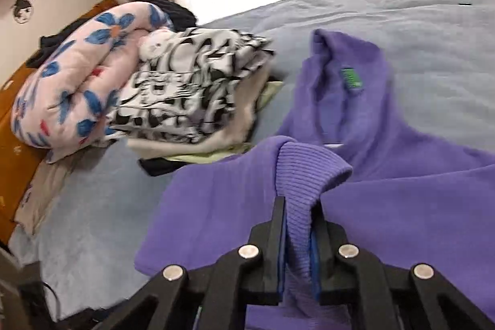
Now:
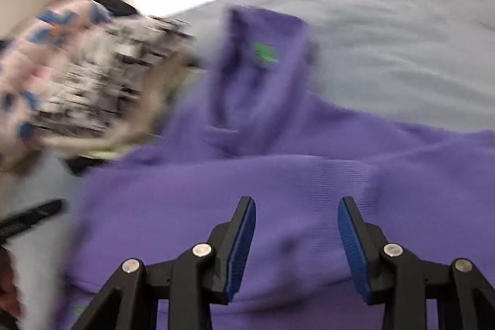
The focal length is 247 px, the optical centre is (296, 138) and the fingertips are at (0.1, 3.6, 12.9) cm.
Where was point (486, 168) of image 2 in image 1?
out of view
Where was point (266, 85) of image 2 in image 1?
[357, 108]
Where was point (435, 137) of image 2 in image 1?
[489, 161]
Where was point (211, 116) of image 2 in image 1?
[315, 135]
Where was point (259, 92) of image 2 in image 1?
[351, 114]
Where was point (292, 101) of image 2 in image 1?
[384, 126]
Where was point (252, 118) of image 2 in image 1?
[350, 139]
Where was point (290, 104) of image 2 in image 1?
[382, 128]
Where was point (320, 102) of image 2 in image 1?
[404, 126]
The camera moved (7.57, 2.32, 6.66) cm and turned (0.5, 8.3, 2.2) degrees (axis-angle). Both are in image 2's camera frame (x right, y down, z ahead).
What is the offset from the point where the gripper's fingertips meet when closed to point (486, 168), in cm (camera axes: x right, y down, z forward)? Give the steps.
In image 1: out of view, so can't triangulate
Estimated depth ≈ 16.1 cm
Right of the camera ≈ 16.1 cm
Down from the camera ≈ 2.5 cm
Offset = (right, down, depth) - fingertips = (16.1, 2.5, 16.1) - (0.1, 3.6, 12.9) = (16.0, -1.1, 3.2) cm
Is that point where the fingertips would close? no
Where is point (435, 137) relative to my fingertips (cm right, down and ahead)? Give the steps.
In image 1: (489, 161)
Lens distortion: too large to triangulate
Estimated depth ≈ 21.0 cm
Right of the camera ≈ 13.4 cm
Down from the camera ≈ -0.1 cm
Offset = (right, down, depth) - fingertips = (13.4, -0.1, 21.0) - (0.1, 3.6, 12.9) = (13.3, -3.7, 8.1) cm
Is that point where the fingertips would close? no
